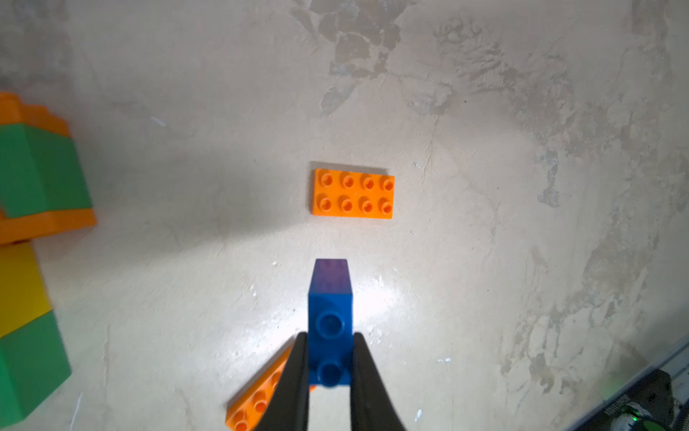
Question: What would a ruler say the flat orange brick at [354, 194] is, lengthwise, in millimetres?
Answer: 63

Question: I want the one farther from the camera, the dark blue lego brick at [330, 317] or the flat orange brick at [354, 194].
Answer: flat orange brick

